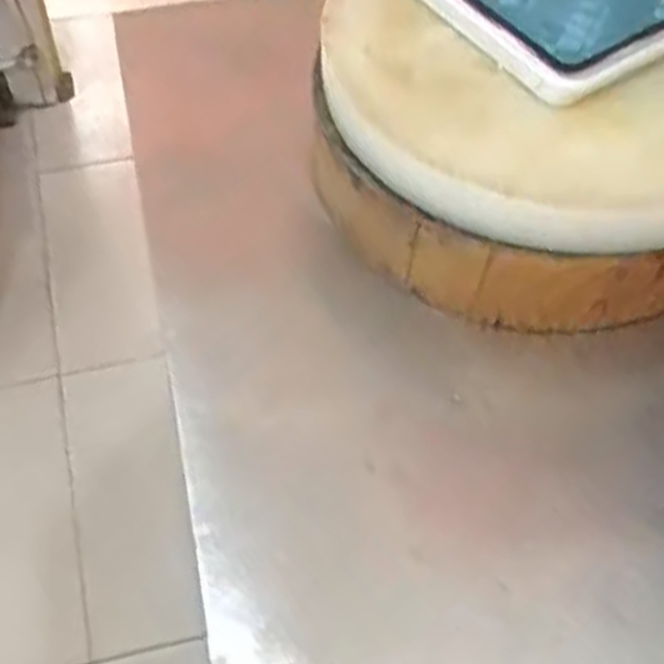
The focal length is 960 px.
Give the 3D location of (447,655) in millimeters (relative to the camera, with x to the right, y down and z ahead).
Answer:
(70, 198, 583)

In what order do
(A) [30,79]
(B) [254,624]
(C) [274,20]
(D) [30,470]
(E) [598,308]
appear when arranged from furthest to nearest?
(A) [30,79] → (D) [30,470] → (C) [274,20] → (E) [598,308] → (B) [254,624]

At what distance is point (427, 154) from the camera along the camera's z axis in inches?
26.14

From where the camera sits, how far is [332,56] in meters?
0.726

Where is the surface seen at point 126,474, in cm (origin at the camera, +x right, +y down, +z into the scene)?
(-33.0, 22.9, 153.7)

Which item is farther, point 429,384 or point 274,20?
point 274,20

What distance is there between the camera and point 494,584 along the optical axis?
62.2cm

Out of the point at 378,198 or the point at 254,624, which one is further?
the point at 378,198

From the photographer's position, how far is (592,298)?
2.261ft

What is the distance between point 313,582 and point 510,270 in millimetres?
255

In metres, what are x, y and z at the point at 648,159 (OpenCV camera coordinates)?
(0.214, -0.117, 0.649)

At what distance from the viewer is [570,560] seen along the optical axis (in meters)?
0.632

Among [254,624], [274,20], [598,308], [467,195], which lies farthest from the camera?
[274,20]

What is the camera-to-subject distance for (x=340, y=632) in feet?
1.922

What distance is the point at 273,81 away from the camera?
2.629ft

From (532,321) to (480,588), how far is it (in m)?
0.202

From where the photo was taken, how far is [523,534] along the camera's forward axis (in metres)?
0.647

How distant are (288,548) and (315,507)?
0.037 meters

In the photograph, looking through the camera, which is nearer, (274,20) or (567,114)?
(567,114)

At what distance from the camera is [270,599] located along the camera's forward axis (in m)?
0.589

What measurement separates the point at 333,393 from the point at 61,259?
136.7cm

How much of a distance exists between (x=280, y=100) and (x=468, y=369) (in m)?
0.279

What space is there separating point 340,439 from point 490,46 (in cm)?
30.7
